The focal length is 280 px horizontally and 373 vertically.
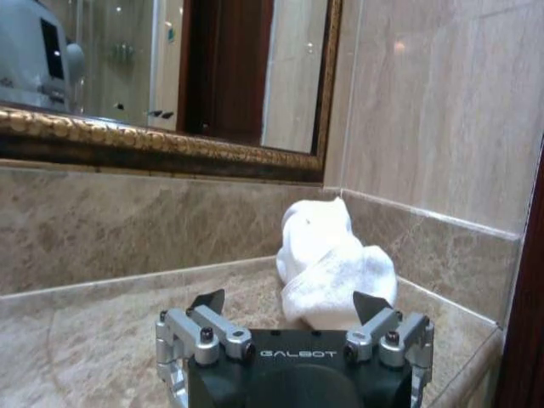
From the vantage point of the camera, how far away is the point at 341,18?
0.605 m

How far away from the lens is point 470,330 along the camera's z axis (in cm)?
42.2

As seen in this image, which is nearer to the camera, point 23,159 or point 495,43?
point 23,159

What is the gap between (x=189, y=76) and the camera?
4.559 ft

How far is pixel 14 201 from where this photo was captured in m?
0.299

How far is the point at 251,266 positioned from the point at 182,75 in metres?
1.205

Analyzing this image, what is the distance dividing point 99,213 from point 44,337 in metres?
0.124

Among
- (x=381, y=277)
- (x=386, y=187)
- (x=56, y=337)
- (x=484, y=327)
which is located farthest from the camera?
(x=386, y=187)

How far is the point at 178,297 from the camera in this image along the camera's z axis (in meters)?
0.361

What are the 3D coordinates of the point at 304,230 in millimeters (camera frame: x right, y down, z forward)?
(41, 26, 395)

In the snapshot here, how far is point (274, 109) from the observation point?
0.878 meters

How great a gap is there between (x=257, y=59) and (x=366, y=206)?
0.560 metres

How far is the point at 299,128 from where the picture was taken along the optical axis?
2.638 feet

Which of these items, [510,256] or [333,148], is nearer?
[510,256]

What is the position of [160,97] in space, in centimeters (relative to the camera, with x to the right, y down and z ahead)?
(-67.3, -47.3, 159.5)

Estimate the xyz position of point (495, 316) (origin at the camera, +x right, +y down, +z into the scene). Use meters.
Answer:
(0.365, 0.139, 0.459)

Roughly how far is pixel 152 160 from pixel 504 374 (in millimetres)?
605

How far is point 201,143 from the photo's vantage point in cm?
42.1

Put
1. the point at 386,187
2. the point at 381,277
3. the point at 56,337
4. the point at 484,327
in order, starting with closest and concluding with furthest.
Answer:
the point at 56,337 → the point at 381,277 → the point at 484,327 → the point at 386,187

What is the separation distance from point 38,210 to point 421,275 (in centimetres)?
61.2

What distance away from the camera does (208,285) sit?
402 millimetres

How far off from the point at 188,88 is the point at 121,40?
2.458 feet

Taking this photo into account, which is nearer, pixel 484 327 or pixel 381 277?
pixel 381 277
